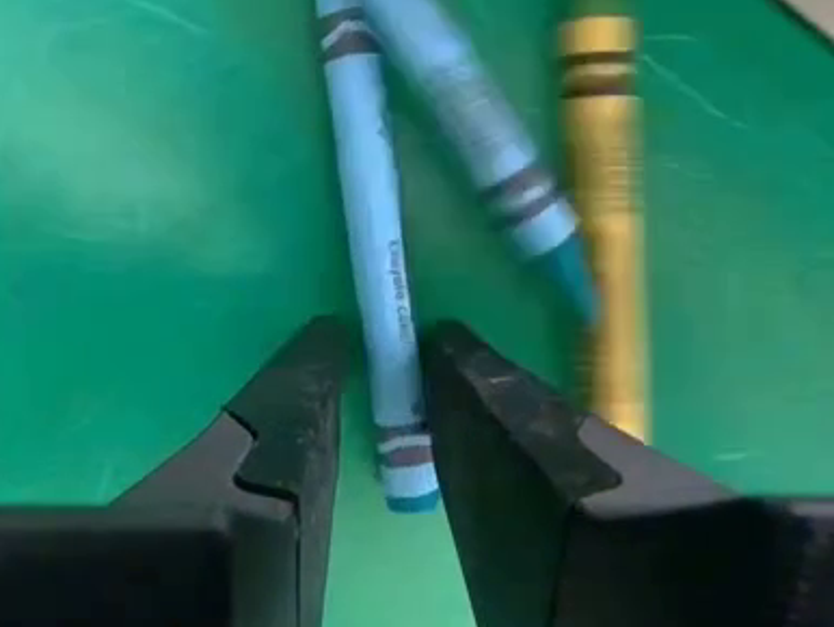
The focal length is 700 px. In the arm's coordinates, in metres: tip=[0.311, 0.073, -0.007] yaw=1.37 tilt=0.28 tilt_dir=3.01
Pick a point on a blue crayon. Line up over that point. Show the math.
Blue crayon: pixel (368, 174)
Spot straight below the gripper: (396, 359)
Gap right in the picture ≈ -0.005 m
Gap up in the picture ≈ 0.028 m
Picture right, in the arm's axes = (cos(yaw), sin(yaw)) = (cos(1.37), sin(1.37)) = (0.199, 0.980)
Picture up, in the arm's axes = (-sin(yaw), cos(yaw)) = (-0.980, 0.199)
Move = gap right * picture right + gap up * picture up = -0.005 * (0.199, 0.980) + 0.028 * (-0.980, 0.199) = (-0.028, 0.001) m
Target = tip + move = (0.311, 0.073) + (-0.028, 0.001) = (0.283, 0.074) m
Distance to move = sqrt((-0.028)^2 + 0.001^2) = 0.028 m
Already lined up (within 0.02 m)? 0.028 >= 0.02, so no
